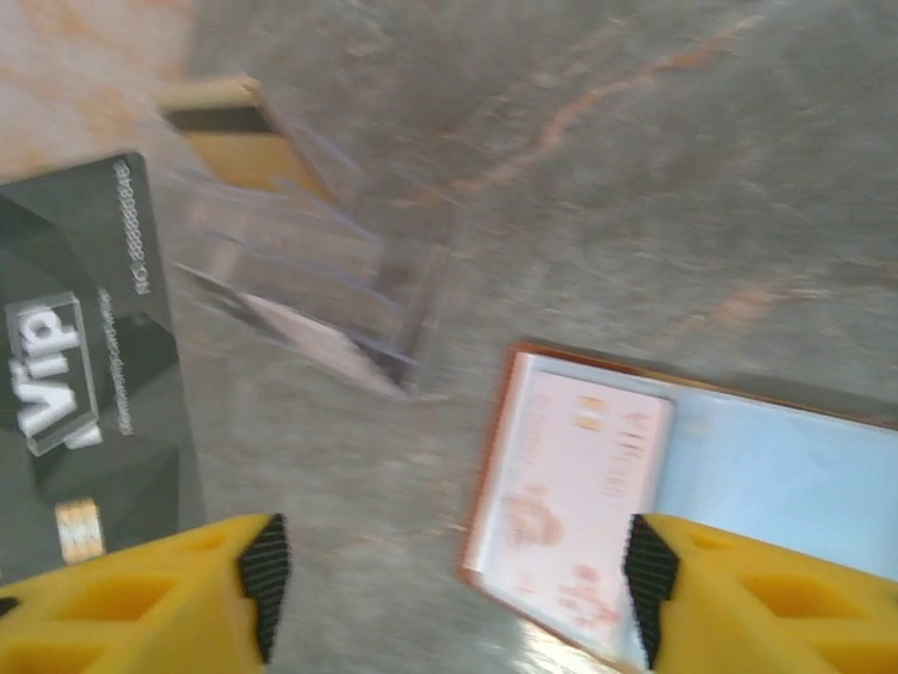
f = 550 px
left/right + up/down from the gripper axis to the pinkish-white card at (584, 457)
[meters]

Right: 0.047 meters, down: 0.056 meters

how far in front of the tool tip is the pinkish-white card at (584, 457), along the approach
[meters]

0.091 meters

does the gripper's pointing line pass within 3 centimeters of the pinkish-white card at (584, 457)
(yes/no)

No

